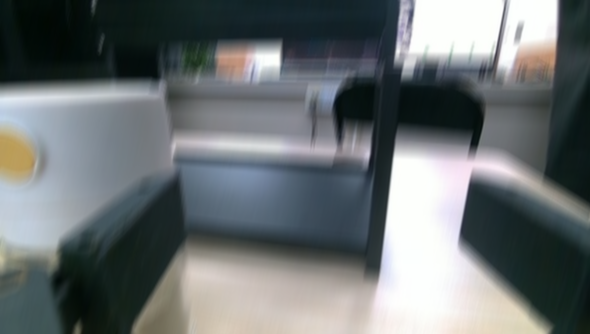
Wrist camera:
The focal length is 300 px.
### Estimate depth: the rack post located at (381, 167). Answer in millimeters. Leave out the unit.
182

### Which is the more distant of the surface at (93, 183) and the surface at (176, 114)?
surface at (176, 114)

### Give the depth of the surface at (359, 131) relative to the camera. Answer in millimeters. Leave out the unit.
1597

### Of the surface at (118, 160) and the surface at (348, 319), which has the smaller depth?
surface at (118, 160)

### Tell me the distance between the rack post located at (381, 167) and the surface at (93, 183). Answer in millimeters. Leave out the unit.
145

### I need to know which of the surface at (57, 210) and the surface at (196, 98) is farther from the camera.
surface at (196, 98)

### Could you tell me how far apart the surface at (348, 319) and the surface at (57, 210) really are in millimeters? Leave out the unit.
153

